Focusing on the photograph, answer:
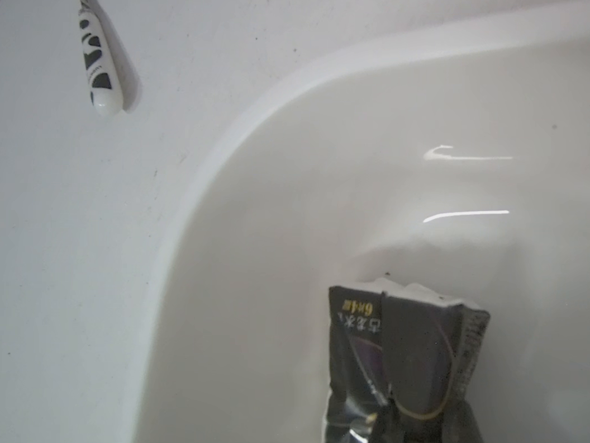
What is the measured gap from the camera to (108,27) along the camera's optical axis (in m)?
0.26

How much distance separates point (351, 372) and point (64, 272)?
0.660ft

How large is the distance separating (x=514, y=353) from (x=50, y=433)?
0.23 m

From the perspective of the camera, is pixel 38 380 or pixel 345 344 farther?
pixel 38 380

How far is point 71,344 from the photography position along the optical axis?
233mm

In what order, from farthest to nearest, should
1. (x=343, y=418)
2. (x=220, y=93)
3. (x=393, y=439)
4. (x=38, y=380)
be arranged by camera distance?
1. (x=38, y=380)
2. (x=220, y=93)
3. (x=343, y=418)
4. (x=393, y=439)

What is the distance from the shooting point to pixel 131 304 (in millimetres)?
206

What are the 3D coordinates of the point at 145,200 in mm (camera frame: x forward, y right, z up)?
(212, -71, 11)

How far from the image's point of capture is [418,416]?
80mm

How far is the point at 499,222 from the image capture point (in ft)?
0.32

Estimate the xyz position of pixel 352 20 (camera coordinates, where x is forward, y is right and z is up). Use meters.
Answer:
(0.145, 0.023, 0.075)

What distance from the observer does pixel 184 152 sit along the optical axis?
0.648 feet

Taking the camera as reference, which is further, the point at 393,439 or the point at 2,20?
the point at 2,20

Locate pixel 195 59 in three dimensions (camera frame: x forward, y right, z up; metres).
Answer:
(0.203, -0.047, 0.077)

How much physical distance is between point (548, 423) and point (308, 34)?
6.08 inches

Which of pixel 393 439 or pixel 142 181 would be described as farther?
pixel 142 181

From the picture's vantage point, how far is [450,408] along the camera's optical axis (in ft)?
0.27

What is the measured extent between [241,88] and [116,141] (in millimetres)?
92

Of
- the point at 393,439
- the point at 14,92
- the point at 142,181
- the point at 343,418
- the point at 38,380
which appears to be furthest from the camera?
the point at 14,92

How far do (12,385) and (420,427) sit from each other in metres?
0.26

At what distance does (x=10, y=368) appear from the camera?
0.27m

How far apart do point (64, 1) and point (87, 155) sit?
0.13m

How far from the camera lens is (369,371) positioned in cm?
9.7
